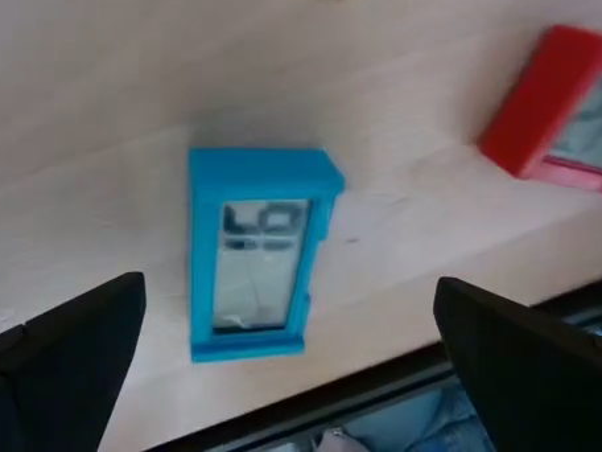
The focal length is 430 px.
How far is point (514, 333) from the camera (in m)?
0.077
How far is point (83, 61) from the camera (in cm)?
8.7
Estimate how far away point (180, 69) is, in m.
0.091
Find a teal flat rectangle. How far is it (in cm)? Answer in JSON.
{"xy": [258, 255], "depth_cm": 11.2}
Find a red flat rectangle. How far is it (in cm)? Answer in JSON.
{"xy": [588, 102], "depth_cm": 10.2}
